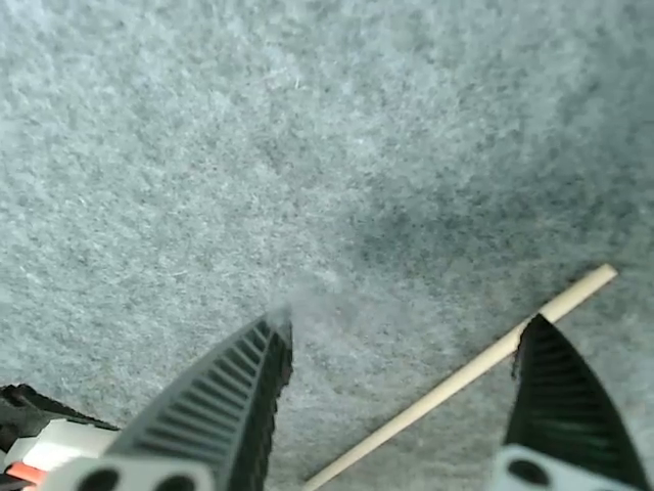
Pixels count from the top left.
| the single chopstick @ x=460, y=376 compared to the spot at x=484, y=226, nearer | spot at x=484, y=226 |
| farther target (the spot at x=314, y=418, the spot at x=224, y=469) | spot at x=314, y=418 |
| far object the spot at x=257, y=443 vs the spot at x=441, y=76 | spot at x=441, y=76 |
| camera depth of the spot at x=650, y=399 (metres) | 0.171 |
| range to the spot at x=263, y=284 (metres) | 0.157 |
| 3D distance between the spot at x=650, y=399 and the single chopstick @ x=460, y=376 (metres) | 0.072 |
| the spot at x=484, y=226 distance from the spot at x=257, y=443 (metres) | 0.086 |
